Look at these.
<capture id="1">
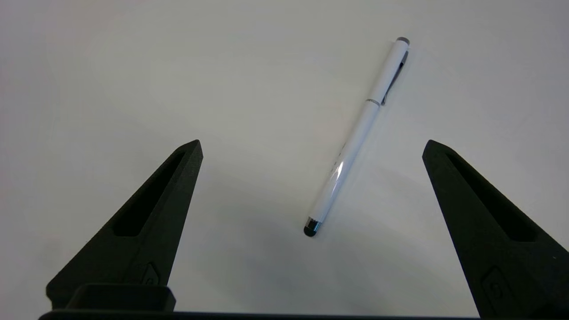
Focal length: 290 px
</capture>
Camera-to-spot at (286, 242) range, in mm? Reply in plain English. The spot at (286, 242) sits about 188 mm away.
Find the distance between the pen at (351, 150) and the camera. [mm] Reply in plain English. Depth: 195 mm.
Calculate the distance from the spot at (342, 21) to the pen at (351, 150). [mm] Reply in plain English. ~104 mm
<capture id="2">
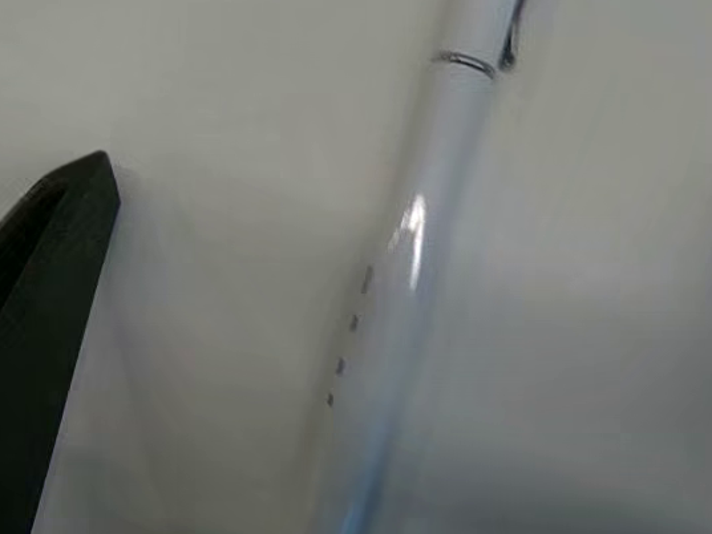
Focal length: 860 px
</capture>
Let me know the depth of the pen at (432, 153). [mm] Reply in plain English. Roughly 122 mm from the viewpoint.
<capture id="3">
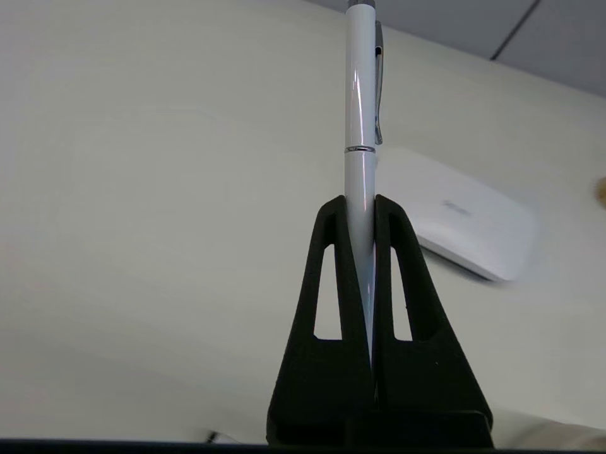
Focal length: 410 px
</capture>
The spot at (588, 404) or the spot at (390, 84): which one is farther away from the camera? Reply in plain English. It would be the spot at (390, 84).
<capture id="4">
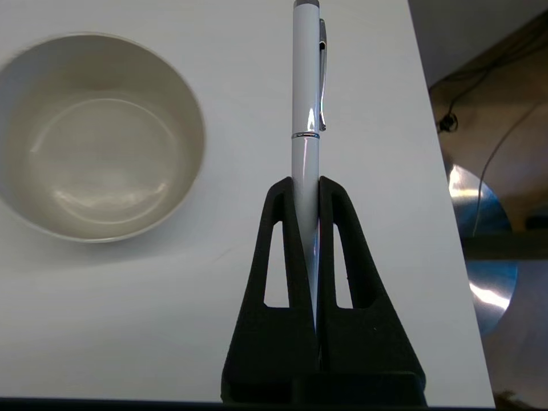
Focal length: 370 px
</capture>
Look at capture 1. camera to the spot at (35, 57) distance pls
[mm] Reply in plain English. The depth is 261 mm.
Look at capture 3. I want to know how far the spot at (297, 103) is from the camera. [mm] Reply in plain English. Close to 361 mm.
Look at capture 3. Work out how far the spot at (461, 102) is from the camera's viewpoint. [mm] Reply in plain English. The spot at (461, 102) sits about 377 mm away.
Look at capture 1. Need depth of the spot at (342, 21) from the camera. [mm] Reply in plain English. It's 220 mm away.
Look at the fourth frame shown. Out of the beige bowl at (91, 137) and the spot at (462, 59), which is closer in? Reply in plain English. Going with the beige bowl at (91, 137).
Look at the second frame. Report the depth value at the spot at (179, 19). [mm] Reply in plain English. I'd estimate 124 mm.
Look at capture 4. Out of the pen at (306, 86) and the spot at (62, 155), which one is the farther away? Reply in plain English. The more distant is the spot at (62, 155).
